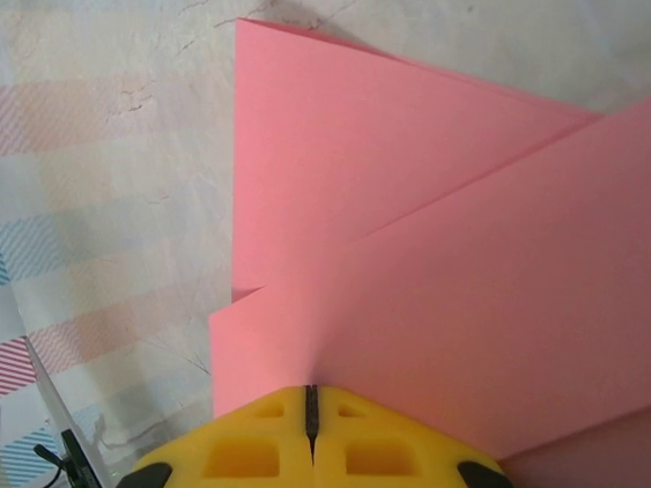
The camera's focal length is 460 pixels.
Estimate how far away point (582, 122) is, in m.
0.044
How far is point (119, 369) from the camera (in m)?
0.234
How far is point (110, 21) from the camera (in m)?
0.122
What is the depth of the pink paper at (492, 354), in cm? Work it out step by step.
True size ≈ 3.5 cm
Edge pixels: (429, 204), (532, 447)
Size in the image = √((532 − 429)² + (447 − 204)²) = 264 px
Distance from the camera = focal length × true size / size in the image = 460 × 3.5 / 264 = 6.1 cm
